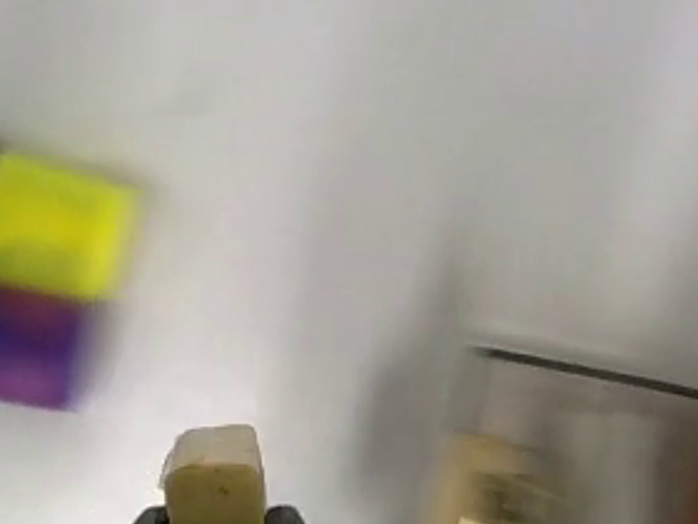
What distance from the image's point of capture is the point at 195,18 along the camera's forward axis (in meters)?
0.236

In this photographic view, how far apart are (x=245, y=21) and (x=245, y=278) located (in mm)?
60

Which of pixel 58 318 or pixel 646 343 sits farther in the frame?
pixel 646 343

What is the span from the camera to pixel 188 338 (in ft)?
0.781

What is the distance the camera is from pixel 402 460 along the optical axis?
0.847 ft

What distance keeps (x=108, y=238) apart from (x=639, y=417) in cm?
15.7

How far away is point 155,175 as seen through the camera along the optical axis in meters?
0.235

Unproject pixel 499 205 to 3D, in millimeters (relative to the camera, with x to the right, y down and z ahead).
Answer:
(39, -14, 265)

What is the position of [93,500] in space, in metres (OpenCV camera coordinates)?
(-0.062, 0.058, 0.231)

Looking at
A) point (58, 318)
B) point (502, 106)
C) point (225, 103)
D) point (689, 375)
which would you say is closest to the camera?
point (58, 318)

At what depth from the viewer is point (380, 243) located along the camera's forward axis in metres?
0.254

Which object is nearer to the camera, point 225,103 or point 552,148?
point 225,103

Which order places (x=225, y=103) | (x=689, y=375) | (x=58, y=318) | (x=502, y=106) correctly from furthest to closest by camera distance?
(x=689, y=375) > (x=502, y=106) > (x=225, y=103) > (x=58, y=318)

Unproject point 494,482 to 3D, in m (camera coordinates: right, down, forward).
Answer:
(0.033, 0.051, 0.226)

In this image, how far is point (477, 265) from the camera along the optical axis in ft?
0.864

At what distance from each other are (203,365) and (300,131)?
6.2 centimetres

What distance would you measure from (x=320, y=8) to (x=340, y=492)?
120 mm

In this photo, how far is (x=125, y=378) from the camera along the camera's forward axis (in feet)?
0.766

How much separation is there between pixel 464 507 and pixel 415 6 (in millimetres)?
123

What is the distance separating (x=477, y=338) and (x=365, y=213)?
0.045m

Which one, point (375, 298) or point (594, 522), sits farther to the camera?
point (594, 522)

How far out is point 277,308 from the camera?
9.66 inches

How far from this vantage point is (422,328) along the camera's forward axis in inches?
10.18
